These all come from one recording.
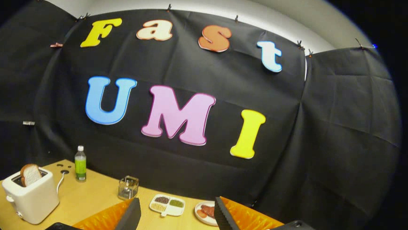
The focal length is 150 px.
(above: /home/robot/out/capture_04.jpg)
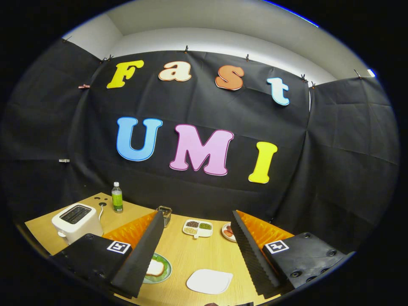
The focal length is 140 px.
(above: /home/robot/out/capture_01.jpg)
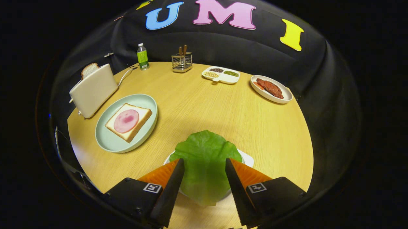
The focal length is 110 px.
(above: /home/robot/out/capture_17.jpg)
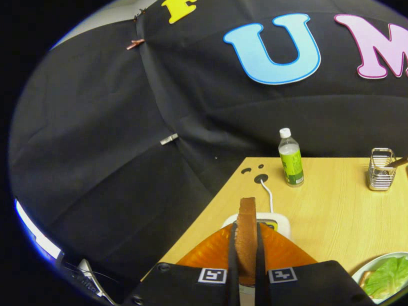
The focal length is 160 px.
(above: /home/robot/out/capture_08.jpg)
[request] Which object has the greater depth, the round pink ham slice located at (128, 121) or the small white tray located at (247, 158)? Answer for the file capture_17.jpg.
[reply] That's the round pink ham slice.
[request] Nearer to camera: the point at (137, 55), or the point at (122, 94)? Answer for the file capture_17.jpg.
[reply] It looks like the point at (122, 94) is nearer.
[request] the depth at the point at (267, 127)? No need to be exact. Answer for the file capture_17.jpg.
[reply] That's 0.25 m.
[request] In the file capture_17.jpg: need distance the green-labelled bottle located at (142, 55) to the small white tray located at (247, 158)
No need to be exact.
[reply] roughly 0.73 m
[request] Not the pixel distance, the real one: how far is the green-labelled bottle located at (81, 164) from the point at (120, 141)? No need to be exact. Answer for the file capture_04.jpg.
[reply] Looks like 0.27 m.
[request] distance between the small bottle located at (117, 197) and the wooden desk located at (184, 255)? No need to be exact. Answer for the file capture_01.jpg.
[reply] 0.49 m
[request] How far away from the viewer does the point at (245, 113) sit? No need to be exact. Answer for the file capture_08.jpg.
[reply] Approximately 0.65 m.
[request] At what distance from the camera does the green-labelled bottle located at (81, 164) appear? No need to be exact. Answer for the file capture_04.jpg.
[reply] The depth is 0.53 m.
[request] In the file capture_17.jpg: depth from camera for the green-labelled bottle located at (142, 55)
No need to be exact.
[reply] 0.46 m.
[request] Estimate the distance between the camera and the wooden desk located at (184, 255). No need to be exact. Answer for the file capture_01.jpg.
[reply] 0.41 m from the camera.
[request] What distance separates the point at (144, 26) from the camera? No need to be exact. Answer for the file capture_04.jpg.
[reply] The depth is 0.82 m.
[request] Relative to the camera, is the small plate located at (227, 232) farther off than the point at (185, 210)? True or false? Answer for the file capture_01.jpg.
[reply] False.
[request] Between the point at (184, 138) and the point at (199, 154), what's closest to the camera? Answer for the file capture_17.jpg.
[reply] The point at (199, 154) is closest.
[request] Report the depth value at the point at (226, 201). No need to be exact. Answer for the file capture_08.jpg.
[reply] That's 0.55 m.
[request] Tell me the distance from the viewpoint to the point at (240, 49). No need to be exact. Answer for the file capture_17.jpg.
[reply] The camera is 0.47 m from the point at (240, 49).
